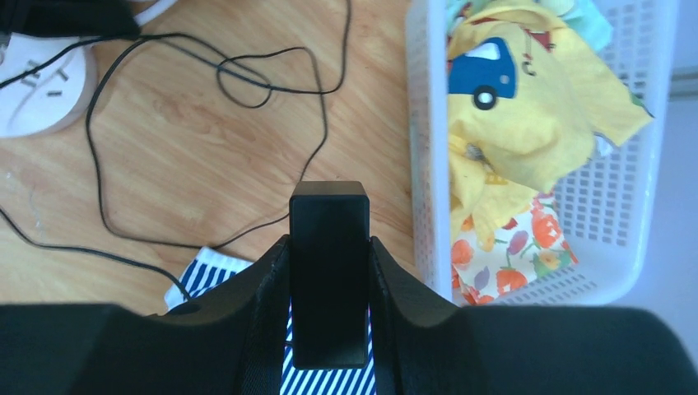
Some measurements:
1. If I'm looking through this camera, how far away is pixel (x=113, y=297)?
Pixel (x=113, y=297) has a depth from the camera of 295mm.
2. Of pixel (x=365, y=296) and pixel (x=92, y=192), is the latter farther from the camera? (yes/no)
Yes
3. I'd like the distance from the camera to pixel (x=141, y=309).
Pixel (x=141, y=309) has a depth from the camera of 305mm.
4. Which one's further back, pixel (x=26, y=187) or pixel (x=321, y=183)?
In terms of distance to the camera, between pixel (x=26, y=187) and pixel (x=321, y=183) the larger belongs to pixel (x=26, y=187).
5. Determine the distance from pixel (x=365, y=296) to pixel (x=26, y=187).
The Euclidean distance from pixel (x=365, y=296) to pixel (x=26, y=187) measures 279mm.
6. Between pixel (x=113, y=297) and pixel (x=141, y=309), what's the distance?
The estimated distance from pixel (x=141, y=309) to pixel (x=113, y=297) is 25mm.
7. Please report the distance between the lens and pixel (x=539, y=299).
The estimated depth of pixel (x=539, y=299) from the camera is 363mm.
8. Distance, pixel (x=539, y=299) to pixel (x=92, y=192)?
The segment joining pixel (x=539, y=299) and pixel (x=92, y=192) has a length of 423mm.
